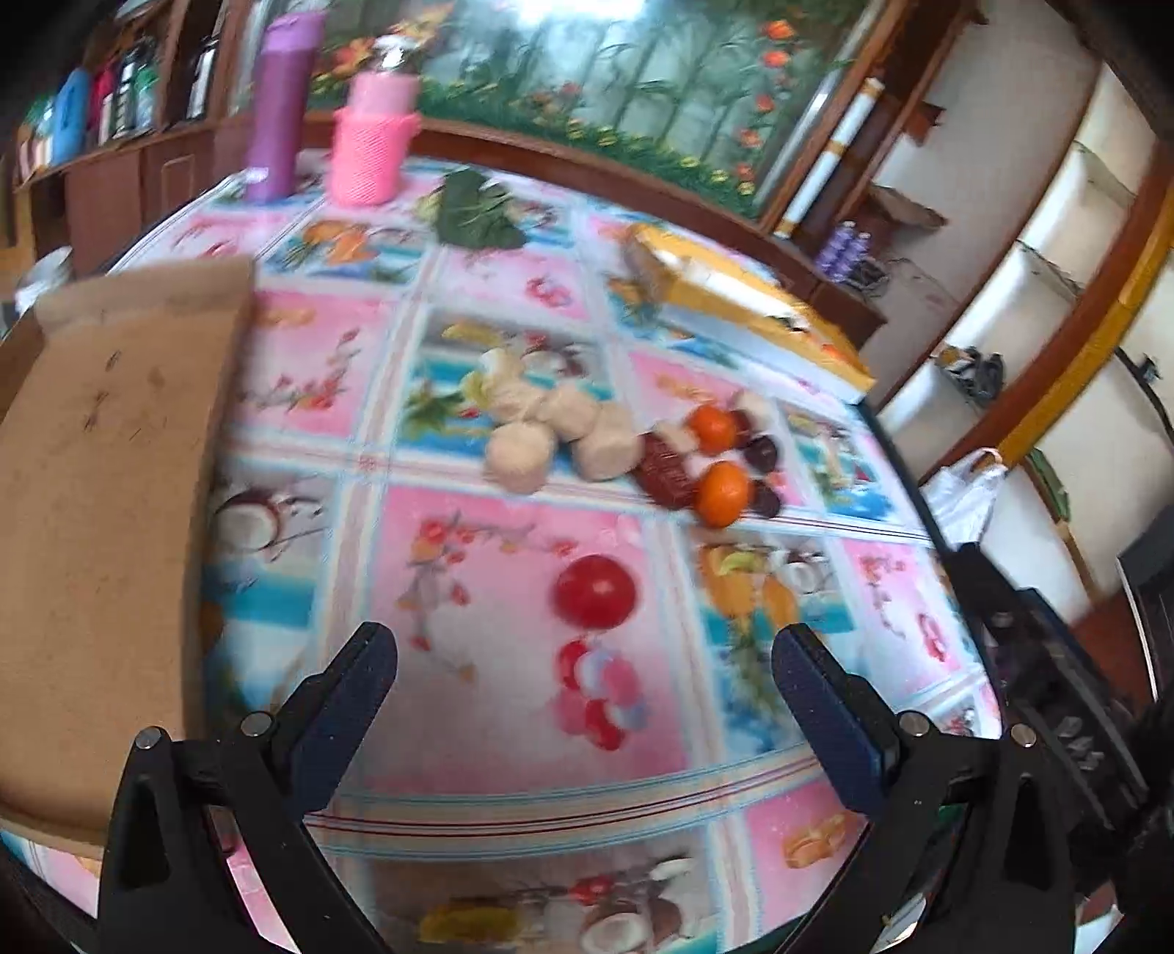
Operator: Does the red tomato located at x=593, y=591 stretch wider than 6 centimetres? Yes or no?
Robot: no
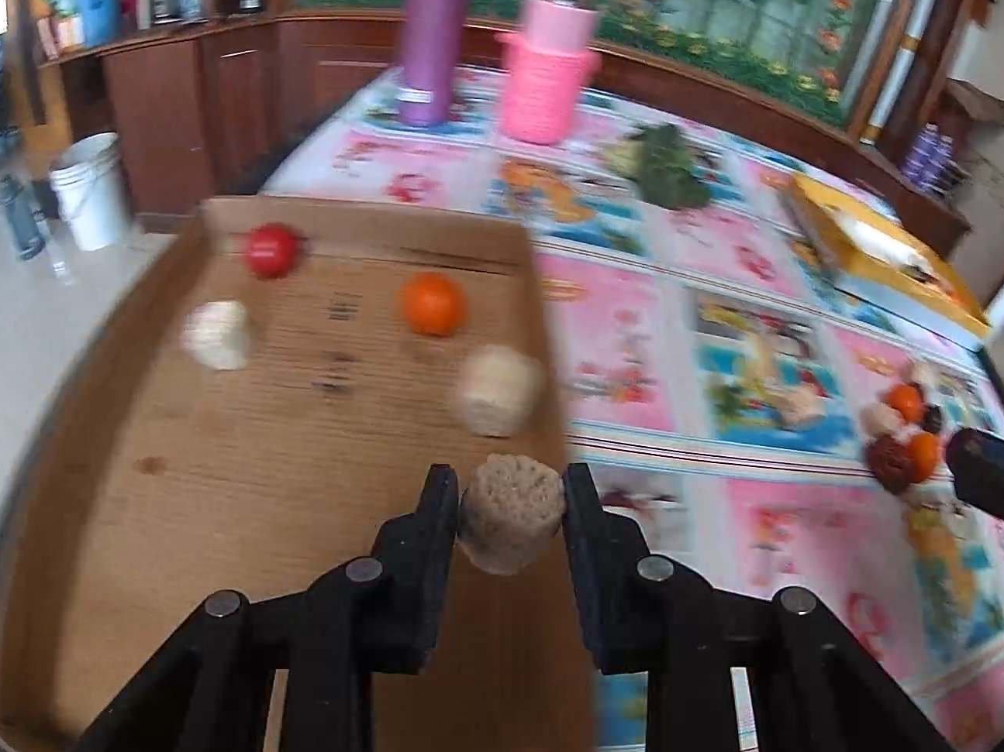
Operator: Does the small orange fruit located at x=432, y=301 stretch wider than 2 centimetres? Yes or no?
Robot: yes
